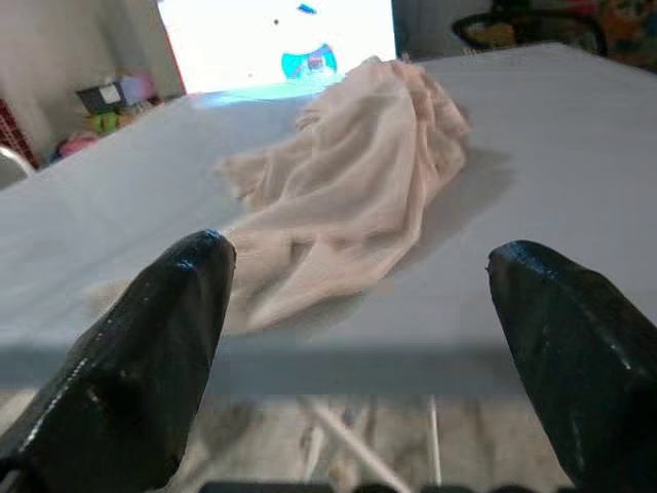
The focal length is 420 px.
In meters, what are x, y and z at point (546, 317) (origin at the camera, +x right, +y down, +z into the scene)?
(0.041, 0.014, 0.078)

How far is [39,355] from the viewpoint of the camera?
0.240 m

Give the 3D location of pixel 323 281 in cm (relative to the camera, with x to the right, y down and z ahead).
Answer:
(-0.1, 2.1, 21.7)

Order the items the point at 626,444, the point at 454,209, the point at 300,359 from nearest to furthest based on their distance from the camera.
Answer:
the point at 626,444
the point at 300,359
the point at 454,209

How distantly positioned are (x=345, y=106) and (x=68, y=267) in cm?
25.9

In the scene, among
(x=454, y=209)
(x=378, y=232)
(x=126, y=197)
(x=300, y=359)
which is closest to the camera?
(x=300, y=359)

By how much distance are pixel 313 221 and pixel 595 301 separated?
19.8 cm

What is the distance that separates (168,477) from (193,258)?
0.126 feet

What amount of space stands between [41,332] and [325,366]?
0.187 m

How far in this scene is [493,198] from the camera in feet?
1.037

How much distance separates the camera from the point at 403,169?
26.5 cm

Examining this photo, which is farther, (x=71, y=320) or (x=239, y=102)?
(x=239, y=102)

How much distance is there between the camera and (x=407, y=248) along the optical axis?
240mm

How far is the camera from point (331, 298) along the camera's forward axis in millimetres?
229

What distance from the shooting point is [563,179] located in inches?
13.00

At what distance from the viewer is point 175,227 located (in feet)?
1.178

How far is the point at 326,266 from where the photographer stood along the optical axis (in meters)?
0.224

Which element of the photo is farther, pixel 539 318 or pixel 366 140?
pixel 366 140

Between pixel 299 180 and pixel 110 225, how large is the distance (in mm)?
212

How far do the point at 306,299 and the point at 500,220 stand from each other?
156 millimetres

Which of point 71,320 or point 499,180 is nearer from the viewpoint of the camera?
point 71,320

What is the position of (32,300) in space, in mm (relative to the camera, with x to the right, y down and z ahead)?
(-204, 41, 290)

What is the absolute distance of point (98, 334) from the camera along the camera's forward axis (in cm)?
6.2
